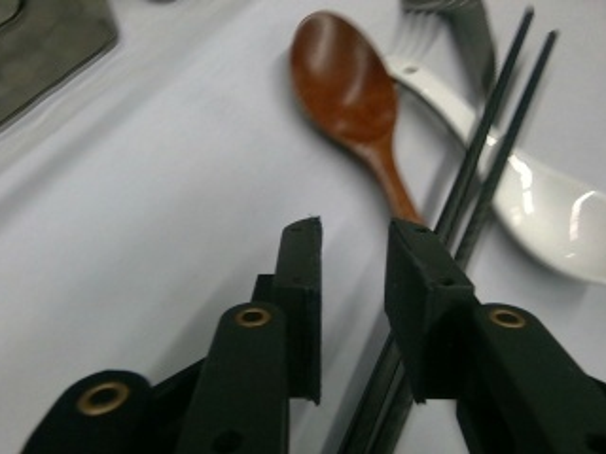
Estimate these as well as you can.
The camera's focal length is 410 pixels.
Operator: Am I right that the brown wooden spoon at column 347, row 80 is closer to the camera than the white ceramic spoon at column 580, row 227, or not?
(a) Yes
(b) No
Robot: (b) No
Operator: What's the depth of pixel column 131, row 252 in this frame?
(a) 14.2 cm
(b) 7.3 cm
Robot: (a) 14.2 cm
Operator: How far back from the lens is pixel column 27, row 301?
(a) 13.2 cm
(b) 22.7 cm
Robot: (a) 13.2 cm
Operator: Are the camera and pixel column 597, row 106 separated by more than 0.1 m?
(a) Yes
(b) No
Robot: (a) Yes
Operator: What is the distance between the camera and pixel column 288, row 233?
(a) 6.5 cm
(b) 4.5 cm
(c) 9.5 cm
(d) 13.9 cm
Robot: (c) 9.5 cm
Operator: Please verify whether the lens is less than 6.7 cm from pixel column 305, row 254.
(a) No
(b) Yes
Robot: (a) No
